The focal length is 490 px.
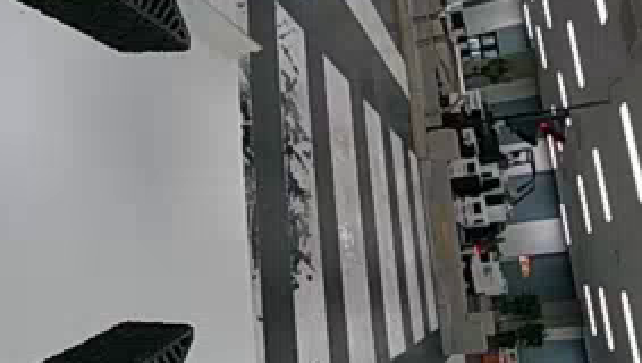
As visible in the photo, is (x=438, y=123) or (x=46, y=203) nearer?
(x=46, y=203)

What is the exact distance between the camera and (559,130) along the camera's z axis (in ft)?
19.907

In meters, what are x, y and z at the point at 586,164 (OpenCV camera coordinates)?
(5.012, -0.325, 8.837)

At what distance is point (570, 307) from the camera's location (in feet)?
42.099

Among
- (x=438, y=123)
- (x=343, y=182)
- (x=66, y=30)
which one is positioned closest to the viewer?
(x=66, y=30)

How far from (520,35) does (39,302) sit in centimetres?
1576.2

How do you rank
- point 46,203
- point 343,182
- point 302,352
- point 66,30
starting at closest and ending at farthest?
1. point 46,203
2. point 66,30
3. point 302,352
4. point 343,182

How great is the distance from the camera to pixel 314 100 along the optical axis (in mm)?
3217

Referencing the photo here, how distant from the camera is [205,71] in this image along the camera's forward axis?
2.186 ft

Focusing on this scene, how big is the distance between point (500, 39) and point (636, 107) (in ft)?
32.373

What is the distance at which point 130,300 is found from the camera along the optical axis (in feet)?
1.580

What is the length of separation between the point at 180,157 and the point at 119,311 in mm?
192

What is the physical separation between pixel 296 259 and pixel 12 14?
88.80 inches

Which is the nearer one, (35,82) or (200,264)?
(35,82)

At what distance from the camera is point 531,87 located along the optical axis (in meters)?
14.126

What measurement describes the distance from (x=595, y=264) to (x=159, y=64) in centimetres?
1094.6

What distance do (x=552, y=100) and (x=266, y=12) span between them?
11150 mm

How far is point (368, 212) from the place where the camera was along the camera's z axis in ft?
13.064

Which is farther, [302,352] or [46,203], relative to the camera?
[302,352]

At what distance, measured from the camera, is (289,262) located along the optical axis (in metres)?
2.527

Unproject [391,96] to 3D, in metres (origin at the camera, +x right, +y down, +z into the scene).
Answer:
(0.806, -0.966, 5.551)

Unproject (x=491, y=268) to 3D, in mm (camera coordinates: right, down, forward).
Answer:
(3160, 1622, 8867)

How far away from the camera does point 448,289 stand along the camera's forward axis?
6789mm
